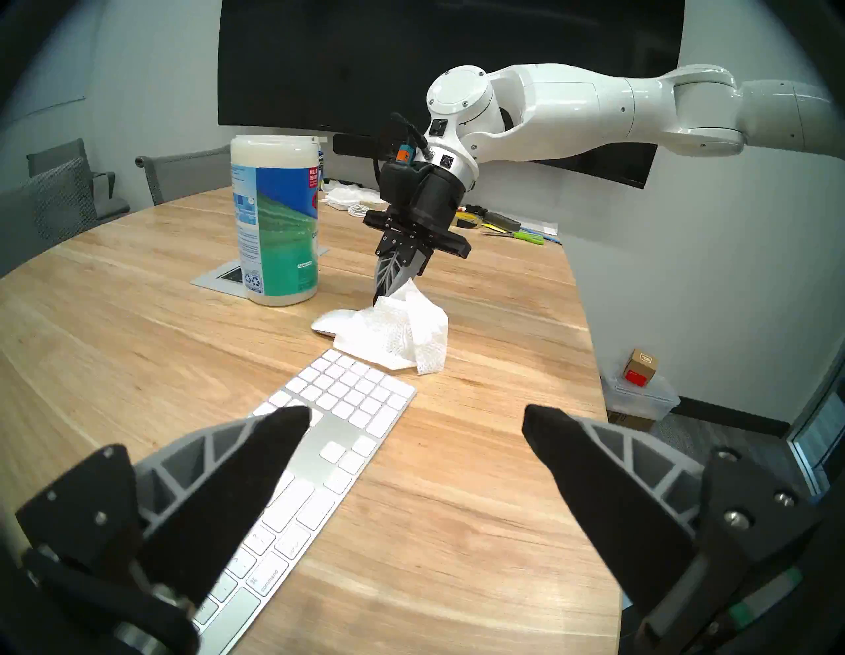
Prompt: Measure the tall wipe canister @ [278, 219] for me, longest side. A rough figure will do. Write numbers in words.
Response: two hundred sixteen millimetres

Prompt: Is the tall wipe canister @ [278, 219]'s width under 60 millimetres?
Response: no

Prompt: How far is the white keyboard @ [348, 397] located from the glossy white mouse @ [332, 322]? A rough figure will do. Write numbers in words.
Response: one hundred twenty-five millimetres

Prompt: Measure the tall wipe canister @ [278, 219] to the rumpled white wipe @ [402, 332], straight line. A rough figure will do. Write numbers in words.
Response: two hundred five millimetres

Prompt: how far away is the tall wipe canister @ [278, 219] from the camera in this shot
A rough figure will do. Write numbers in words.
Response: three hundred seventy-seven millimetres

